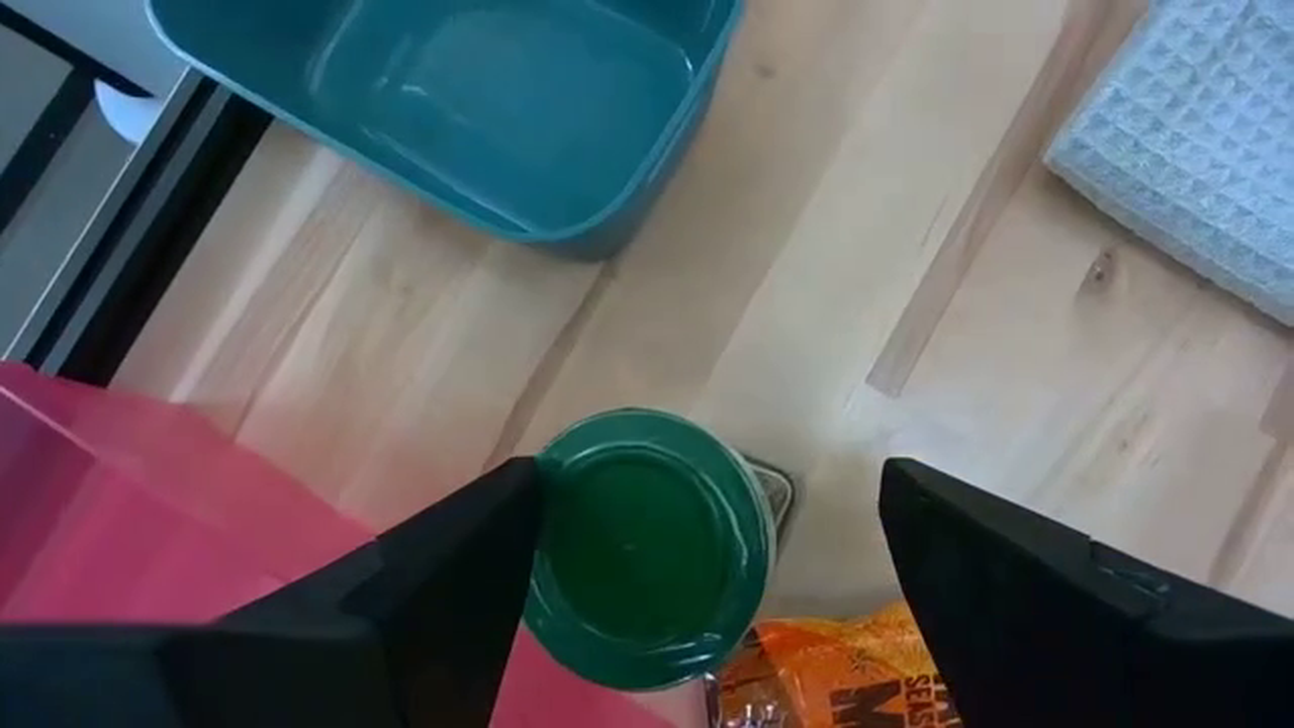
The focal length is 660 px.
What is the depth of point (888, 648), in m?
0.191
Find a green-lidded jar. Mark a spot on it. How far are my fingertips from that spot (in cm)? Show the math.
Where the fingertips would meet: pixel (713, 485), depth ≈ 11.0 cm
Green-lidded jar: pixel (643, 534), depth ≈ 10.5 cm
Forward = object depth − fingertip depth = 10.5 − 11.0 = -0.5 cm
Right of the fingertips ≈ -1.2 cm
Down from the fingertips ≈ 0.7 cm
Total distance = √(forward² + right² + down²) = √((-0.5)² + (-1.2)² + 0.7²) = 1.5 cm
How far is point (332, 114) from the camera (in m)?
0.225
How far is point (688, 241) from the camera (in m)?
0.220
